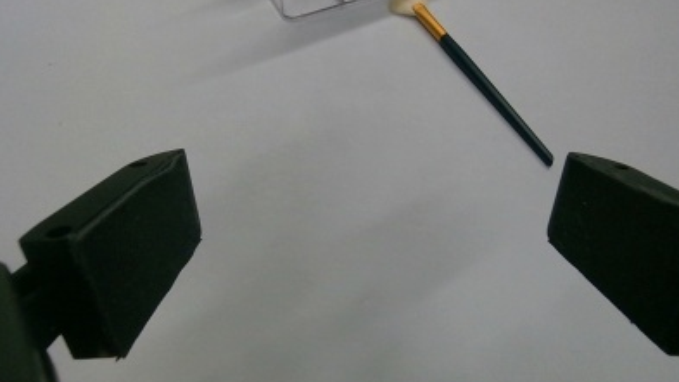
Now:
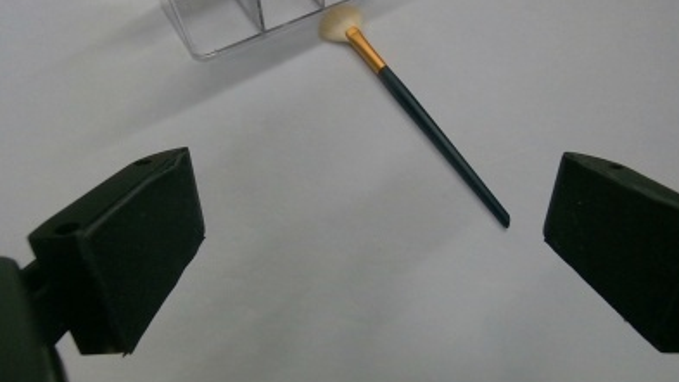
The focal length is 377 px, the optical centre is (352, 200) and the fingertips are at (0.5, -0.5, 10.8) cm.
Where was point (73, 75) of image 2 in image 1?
[184, 26]
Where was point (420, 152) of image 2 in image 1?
[476, 109]
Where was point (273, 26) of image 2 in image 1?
out of view
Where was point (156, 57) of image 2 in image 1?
[252, 17]
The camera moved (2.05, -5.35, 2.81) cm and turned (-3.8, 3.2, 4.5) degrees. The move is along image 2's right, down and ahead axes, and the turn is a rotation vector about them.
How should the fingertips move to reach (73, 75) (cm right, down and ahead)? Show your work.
In image 1: (184, 26)
Lens distortion: small
With the camera's turn undone = (184, 26) rotated by (3.8, -3.2, -4.5) degrees = (137, 5)
Shift in y = 5 - 75 = -70 px
Pixels from centre = 5 - 200 = -195 px
Depth = (focal length * move down - pixels from centre * move ahead) / shift = (377 * (-5.35) - (-195) * 2.81) / (-70) = (-2016.95 - (-547.95)) / (-70) = -1469 / (-70) = 21.0 cm
Right of the camera: about -15.8 cm
Down from the camera: about -7.1 cm
From the fingertips = (right, down, depth) - fingertips = (-15.8, -7.1, 21.0) - (0.5, -0.5, 10.8) = (-16.3, -6.6, 10.2) cm
Would closing now pinch that exact spot? no
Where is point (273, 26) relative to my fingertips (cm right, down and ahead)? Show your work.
In image 1: out of view, so can't triangulate
Depth: about 22.6 cm
Right of the camera = (x - centre x) * depth / focal length = (273 - 352) * 22.6 / 377 = -4.7 cm
Down from the camera = (y - centre y) * depth / focal length = (26 - 200) * 22.6 / 377 = -10.4 cm
From the fingertips = (right, down, depth) - fingertips = (-4.7, -10.4, 22.6) - (0.5, -0.5, 10.8) = (-5.2, -9.9, 11.8) cm
Would closing now pinch that exact spot? no
